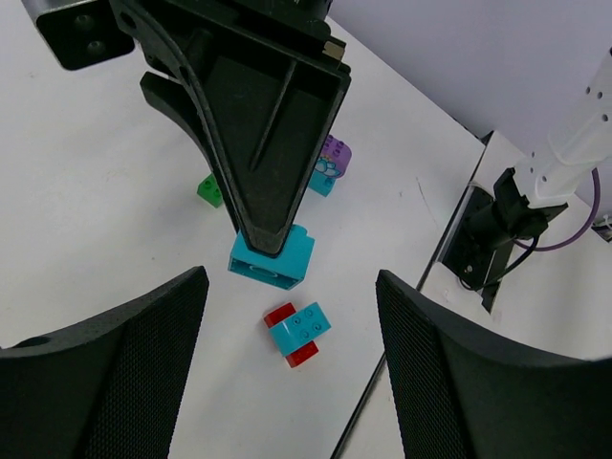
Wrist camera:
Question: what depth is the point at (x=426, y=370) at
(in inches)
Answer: Approximately 4 inches.

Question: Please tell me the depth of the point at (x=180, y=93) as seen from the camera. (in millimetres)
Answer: I'd say 196 millimetres.

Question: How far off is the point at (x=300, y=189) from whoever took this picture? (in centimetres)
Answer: 15 centimetres, roughly.

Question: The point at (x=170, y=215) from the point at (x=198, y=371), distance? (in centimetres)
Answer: Estimated: 18 centimetres.

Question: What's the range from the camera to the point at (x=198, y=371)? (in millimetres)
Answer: Around 377 millimetres.

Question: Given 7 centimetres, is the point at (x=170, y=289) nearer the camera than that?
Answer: no

